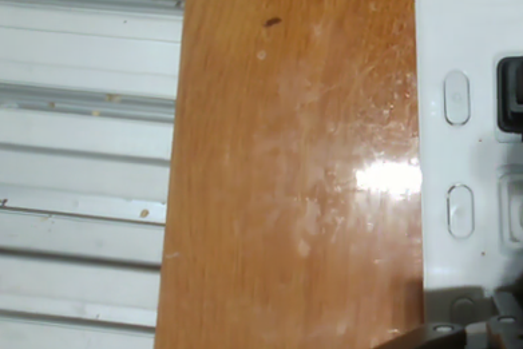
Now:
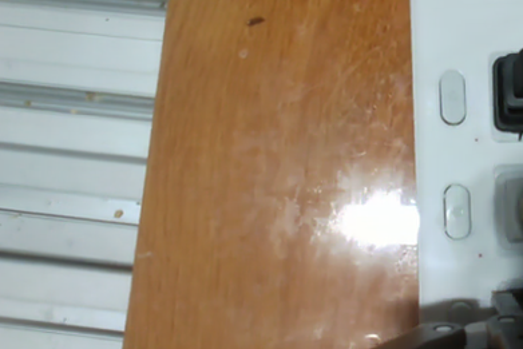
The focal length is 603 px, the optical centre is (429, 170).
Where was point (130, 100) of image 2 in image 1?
[150, 101]
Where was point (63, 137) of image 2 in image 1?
[87, 139]
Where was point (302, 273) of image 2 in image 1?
[325, 271]
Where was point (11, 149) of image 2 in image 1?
[36, 152]
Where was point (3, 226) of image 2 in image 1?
[33, 228]
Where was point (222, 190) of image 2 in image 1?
[245, 191]
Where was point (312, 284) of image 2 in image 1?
[334, 281]
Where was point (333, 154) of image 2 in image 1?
[352, 154]
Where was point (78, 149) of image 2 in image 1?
[102, 151]
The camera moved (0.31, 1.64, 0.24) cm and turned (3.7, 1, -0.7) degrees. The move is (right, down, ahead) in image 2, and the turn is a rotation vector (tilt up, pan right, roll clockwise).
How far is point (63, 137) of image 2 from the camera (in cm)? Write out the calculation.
Same point in image 1: (87, 139)
Lens distortion: small
Without the rotation = (87, 139) rotated by (-3.7, -1, 0.7) degrees = (74, 174)
Disparity in y = 174 - 137 = 37 px
Pixels from centre = 174 - 170 = 4 px
Depth = (focal length * move down - pixels from centre * move ahead) / disparity = (603 * 1.64 - 4 * 0.24) / 37 = (988.92 - 0.96) / 37 = 987.96 / 37 = 26.7 cm
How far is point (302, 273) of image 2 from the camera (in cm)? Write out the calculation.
Same point in image 1: (325, 271)
Lens distortion: small
Without the rotation = (325, 271) rotated by (-3.7, -1, 0.7) degrees = (311, 311)
Disparity in y = 311 - 273 = 38 px
Pixels from centre = 311 - 170 = 141 px
Depth = (focal length * move down - pixels from centre * move ahead) / disparity = (603 * 1.64 - 141 * 0.24) / 38 = (988.92 - 33.84) / 38 = 955.08 / 38 = 25.1 cm
